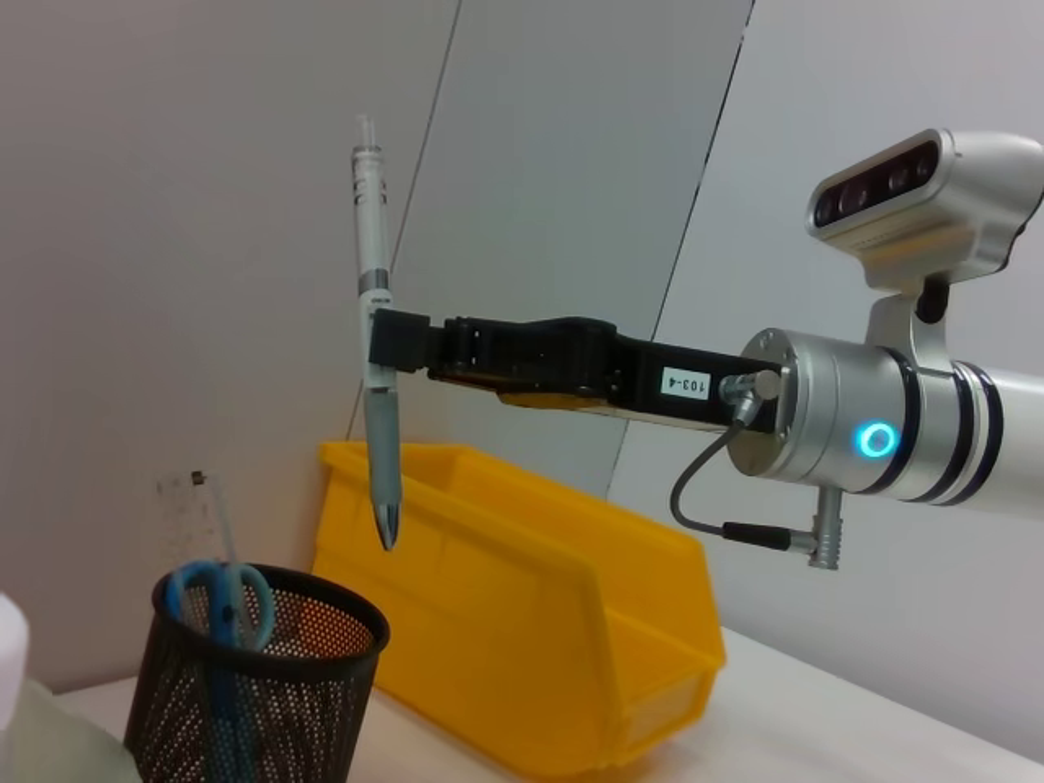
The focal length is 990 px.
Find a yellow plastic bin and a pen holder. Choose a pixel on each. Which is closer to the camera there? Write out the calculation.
Yellow plastic bin: pixel (557, 635), depth ~ 47.7 cm
Pen holder: pixel (222, 713), depth ~ 31.5 cm
Comparison: 31.5 < 47.7
Answer: pen holder
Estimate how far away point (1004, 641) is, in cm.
77.9
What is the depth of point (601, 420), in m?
0.880
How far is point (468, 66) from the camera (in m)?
0.580
